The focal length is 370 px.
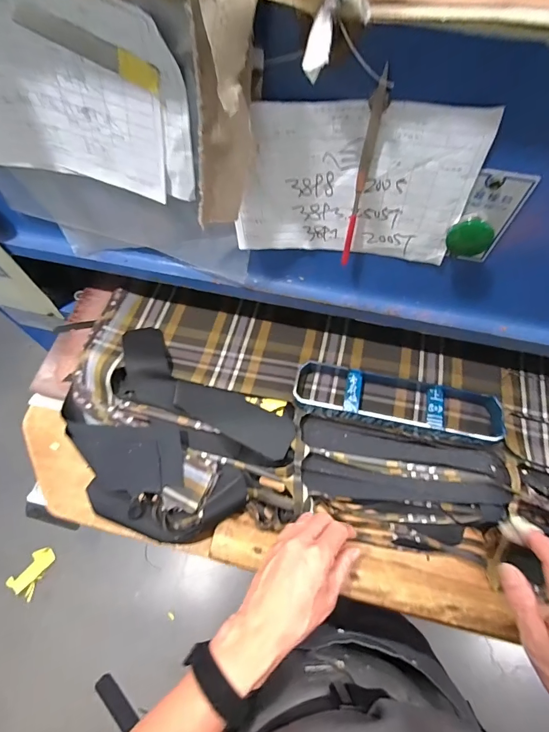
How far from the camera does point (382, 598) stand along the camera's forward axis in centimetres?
40.1

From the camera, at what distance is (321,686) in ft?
1.129

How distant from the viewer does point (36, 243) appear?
19.77 inches

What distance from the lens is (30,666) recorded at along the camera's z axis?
1212 mm

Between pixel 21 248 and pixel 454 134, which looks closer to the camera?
pixel 454 134

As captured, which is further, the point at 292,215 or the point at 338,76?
the point at 292,215

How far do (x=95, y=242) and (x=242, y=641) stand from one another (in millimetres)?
466

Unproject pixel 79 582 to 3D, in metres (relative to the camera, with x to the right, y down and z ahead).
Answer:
(-0.692, 0.768, 1.313)

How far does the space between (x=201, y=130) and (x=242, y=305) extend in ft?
0.901

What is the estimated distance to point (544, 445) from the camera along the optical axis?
45.7 centimetres

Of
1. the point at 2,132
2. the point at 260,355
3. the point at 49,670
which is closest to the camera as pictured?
the point at 2,132

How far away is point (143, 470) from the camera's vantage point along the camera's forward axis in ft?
1.499

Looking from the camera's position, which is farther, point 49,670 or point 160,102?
point 49,670

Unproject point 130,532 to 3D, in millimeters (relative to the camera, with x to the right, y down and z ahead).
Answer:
(-175, 202, 450)

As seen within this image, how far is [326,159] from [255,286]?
18.0cm

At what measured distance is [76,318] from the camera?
22.25 inches

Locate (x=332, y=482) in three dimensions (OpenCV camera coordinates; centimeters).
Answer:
(7.3, 14.5, 46.2)

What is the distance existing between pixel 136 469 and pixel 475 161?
46.5cm

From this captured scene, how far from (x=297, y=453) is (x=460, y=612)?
0.236 meters

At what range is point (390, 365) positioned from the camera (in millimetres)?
507

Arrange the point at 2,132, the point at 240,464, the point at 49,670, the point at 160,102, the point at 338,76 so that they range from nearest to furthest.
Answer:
the point at 338,76
the point at 160,102
the point at 2,132
the point at 240,464
the point at 49,670

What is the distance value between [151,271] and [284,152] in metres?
0.249

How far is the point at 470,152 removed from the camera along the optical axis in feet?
0.899
